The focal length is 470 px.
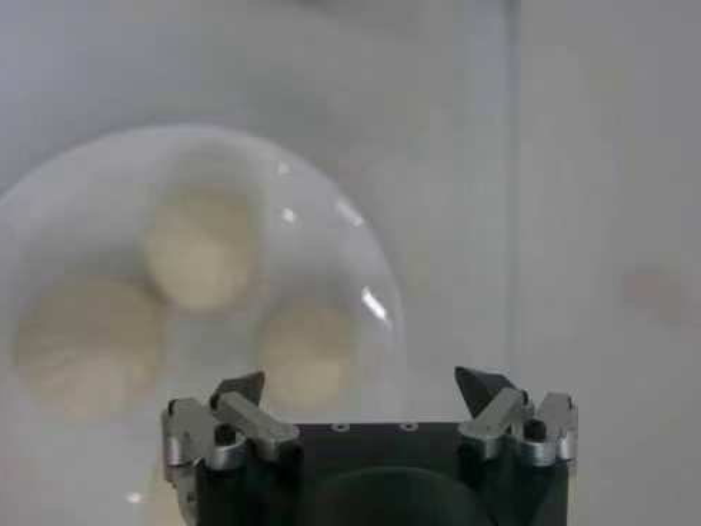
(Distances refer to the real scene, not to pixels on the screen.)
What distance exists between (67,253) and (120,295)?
3.9cm

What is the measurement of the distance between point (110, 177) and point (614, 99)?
436mm

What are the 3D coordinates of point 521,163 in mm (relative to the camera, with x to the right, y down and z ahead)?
(184, -106, 511)

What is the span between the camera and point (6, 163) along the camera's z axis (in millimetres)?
271

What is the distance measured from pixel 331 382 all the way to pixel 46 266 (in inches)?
8.31

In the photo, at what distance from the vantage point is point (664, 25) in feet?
1.37

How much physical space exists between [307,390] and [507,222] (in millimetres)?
273

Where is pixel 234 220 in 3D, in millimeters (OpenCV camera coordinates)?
(-83, -30, 338)

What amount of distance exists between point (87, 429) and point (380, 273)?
23.7cm

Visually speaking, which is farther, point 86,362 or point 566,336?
point 566,336

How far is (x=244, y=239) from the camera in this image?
1.119 feet

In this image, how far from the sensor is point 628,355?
396mm

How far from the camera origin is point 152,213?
0.31 meters

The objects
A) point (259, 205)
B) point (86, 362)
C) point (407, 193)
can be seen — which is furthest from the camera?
point (407, 193)

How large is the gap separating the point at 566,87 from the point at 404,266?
26.2 cm

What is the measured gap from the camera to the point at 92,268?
288 mm

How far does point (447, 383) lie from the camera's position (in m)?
0.43

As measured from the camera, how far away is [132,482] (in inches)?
11.43

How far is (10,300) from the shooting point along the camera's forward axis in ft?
0.87

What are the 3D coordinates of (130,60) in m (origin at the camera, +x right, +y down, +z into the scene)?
(-0.147, -0.134, 0.313)

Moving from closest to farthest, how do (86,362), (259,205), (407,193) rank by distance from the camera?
(86,362) < (259,205) < (407,193)
